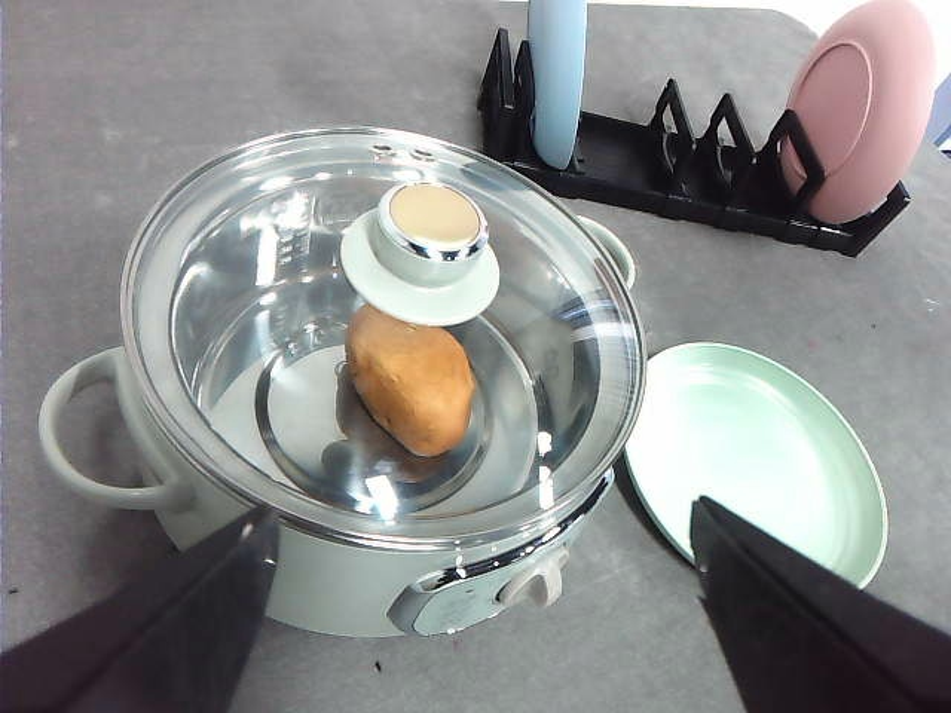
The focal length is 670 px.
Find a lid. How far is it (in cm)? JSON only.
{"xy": [245, 282], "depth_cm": 36.3}
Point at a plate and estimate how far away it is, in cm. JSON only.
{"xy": [734, 430], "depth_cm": 52.5}
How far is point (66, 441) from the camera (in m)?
0.383
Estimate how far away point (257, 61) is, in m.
0.630
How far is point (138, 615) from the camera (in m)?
0.085
